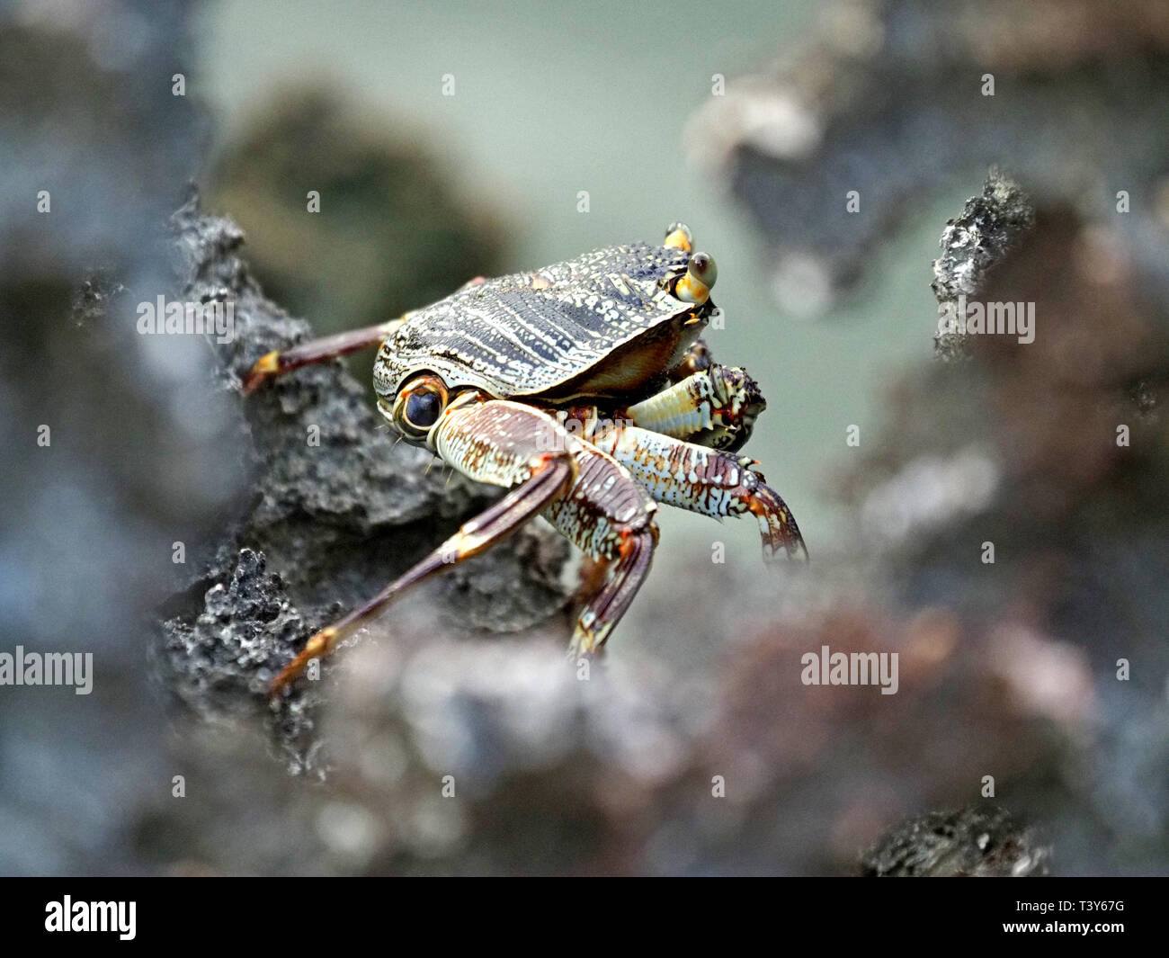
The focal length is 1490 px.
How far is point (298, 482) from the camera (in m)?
0.26
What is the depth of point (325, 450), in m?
0.27
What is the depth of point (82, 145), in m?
0.24
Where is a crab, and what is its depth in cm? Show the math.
Position in the image: (566, 416)
Endpoints: (248, 392), (762, 401)
Apparent size = sqrt((762 - 248)^2 + (401 - 392)^2) = 514 px
Real size: about 8.0 cm
Depth = focal length * real size / apparent size = 1490 * 8.0 / 514 = 23.2 cm
